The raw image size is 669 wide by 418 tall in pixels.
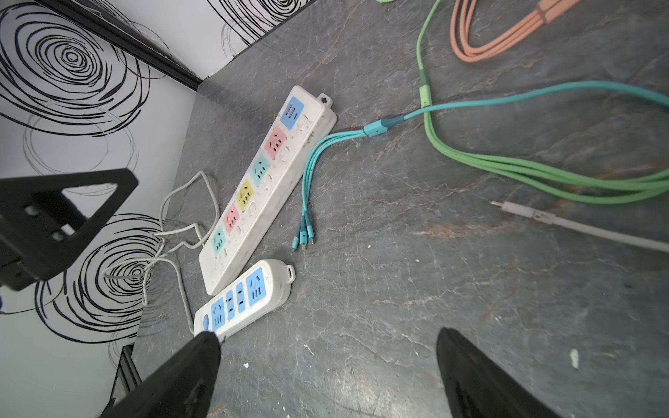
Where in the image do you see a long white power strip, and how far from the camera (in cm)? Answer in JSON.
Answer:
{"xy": [276, 188], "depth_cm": 29.7}

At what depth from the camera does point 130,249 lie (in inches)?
25.10

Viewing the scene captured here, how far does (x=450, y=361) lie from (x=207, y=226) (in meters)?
0.469

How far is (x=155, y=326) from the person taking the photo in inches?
20.85

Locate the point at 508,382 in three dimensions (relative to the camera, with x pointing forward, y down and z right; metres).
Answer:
(0.064, 0.045, 0.050)

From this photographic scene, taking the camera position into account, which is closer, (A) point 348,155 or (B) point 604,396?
(B) point 604,396

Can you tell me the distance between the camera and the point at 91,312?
0.587 meters

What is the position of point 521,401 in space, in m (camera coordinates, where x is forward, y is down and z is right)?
(0.058, 0.045, 0.049)

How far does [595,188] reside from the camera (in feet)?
0.455

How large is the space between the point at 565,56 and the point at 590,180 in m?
0.087

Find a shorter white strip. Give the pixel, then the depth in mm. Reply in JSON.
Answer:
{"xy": [246, 300], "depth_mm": 284}

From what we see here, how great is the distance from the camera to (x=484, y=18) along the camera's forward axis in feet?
0.657

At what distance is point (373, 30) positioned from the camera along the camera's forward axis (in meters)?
0.280

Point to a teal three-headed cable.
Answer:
[307, 216]

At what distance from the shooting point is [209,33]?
0.556m

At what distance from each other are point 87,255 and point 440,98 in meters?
0.811

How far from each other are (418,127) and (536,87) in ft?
0.273

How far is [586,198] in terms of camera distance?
5.48 inches

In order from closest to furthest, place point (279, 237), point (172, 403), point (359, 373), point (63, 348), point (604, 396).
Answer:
point (172, 403) < point (604, 396) < point (359, 373) < point (279, 237) < point (63, 348)

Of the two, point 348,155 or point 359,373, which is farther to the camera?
point 348,155
